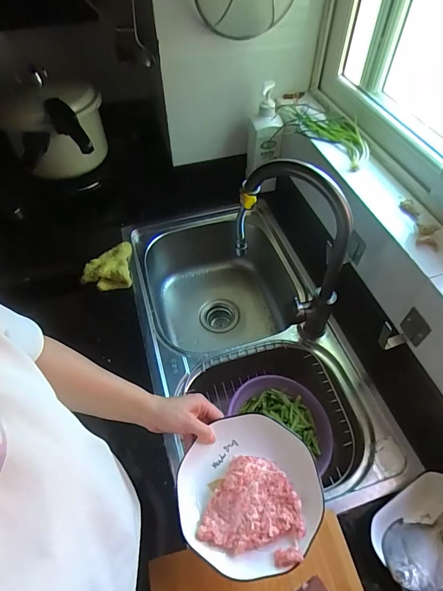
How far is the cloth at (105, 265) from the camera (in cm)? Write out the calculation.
Opposite edges: (80, 280), (132, 279)
Actual span ~ 13.1 cm
Span in pixels = sqrt((132 - 80)**2 + (280 - 279)**2) = 52 px
Focal length ~ 360 px
Depth = focal length * actual span / span in pixels = 360 * 13.1 / 52 = 90.7 cm
